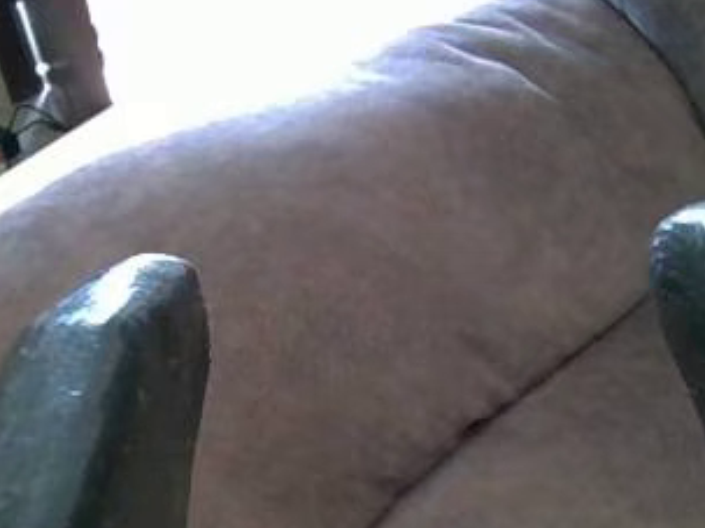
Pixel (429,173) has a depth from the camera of 22.9 inches.
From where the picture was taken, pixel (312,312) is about 19.8 inches away.
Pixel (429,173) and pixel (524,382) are 5.5 inches apart.
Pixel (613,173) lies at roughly 25.7 inches from the camera.
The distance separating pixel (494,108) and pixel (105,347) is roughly 23.1 inches.
